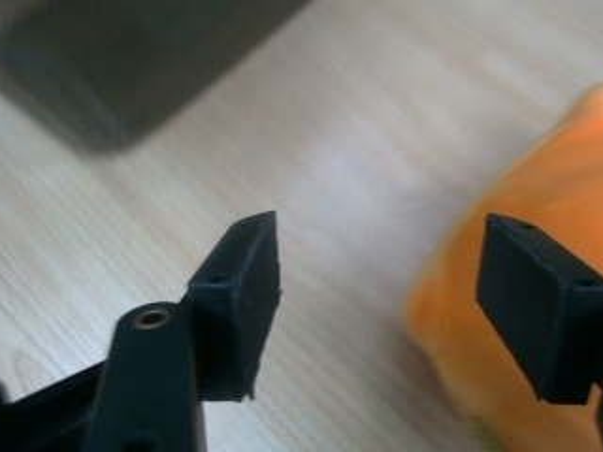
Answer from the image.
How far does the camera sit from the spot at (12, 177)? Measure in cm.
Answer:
22.1 centimetres
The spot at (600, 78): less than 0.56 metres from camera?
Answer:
Yep
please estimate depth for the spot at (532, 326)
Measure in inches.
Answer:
2.9 inches
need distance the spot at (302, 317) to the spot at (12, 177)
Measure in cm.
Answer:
16.5 centimetres
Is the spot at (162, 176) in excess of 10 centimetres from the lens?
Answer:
Yep
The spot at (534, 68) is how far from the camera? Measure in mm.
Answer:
237 millimetres
